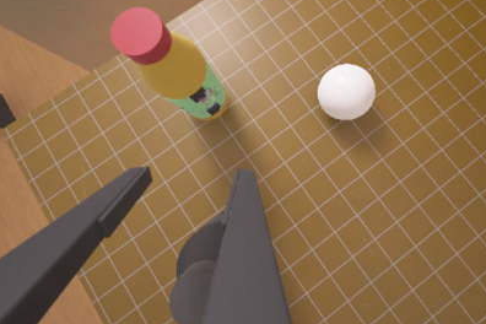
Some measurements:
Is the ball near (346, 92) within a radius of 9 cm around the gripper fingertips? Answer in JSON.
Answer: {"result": false}
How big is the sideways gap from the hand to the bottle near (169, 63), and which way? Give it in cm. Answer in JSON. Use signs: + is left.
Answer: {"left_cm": 3.5}
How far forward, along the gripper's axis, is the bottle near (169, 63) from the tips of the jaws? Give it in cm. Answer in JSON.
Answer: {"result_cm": 7.4}
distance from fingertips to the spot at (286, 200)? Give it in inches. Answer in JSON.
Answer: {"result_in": 6.9}
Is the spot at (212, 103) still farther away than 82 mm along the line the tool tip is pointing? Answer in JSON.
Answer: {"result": true}
